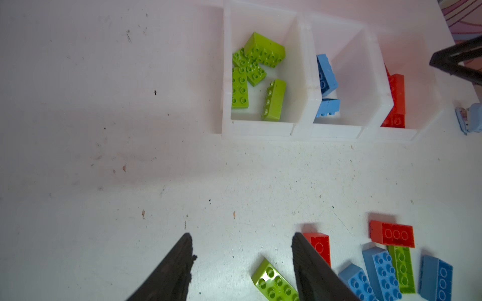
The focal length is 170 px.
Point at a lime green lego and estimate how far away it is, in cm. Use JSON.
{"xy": [263, 50], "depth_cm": 27.3}
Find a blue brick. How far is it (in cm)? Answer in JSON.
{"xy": [380, 271], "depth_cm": 25.6}
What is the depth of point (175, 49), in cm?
28.6
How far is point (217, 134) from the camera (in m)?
0.269
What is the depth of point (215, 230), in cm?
23.9
